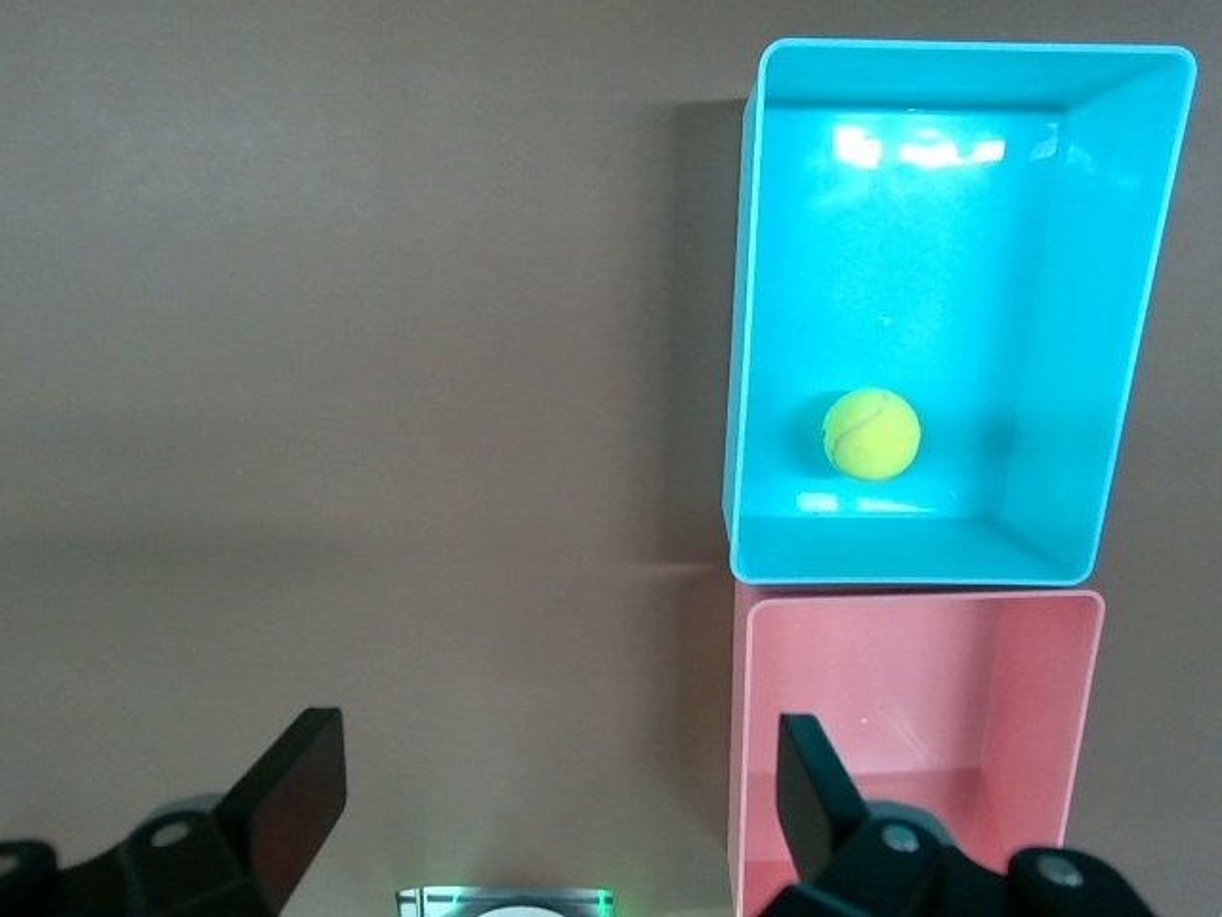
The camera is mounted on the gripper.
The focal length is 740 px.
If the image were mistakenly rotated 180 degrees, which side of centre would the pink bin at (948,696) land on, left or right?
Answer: left
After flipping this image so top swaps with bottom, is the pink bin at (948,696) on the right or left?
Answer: right
